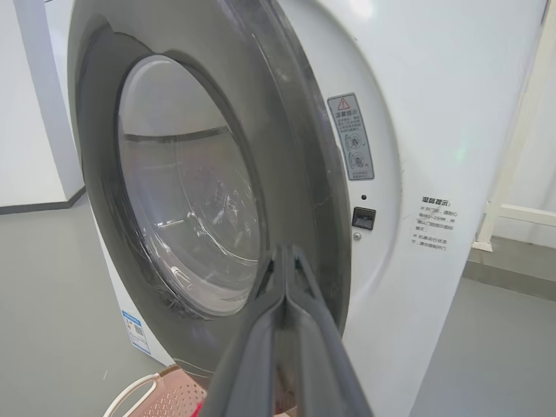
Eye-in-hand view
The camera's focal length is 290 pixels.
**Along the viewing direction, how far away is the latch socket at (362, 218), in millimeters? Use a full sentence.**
Along the camera's viewing axis, the latch socket at (362, 218) is 293 millimeters out.

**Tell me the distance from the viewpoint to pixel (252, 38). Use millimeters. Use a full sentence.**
The distance from the camera to pixel (252, 38) is 140 millimeters.

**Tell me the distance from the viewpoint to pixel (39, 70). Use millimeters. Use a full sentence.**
In camera coordinates, pixel (39, 70) has a depth of 1290 millimeters.

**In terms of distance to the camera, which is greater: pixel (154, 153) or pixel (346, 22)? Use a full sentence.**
Seen from the camera, of pixel (154, 153) and pixel (346, 22) the further one is pixel (154, 153).

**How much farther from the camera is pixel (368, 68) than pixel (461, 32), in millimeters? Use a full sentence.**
Subtracting the depth of pixel (461, 32) from that of pixel (368, 68) gives 37 millimeters.

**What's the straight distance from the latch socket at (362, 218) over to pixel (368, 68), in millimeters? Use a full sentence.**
The direct distance between the latch socket at (362, 218) and pixel (368, 68) works out to 140 millimeters.

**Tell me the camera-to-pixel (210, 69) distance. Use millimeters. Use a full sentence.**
Relative to the camera, pixel (210, 69) sits at a depth of 183 millimeters.

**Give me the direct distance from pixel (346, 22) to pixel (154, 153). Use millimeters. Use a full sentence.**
A straight line from pixel (346, 22) to pixel (154, 153) would be 302 millimeters long.

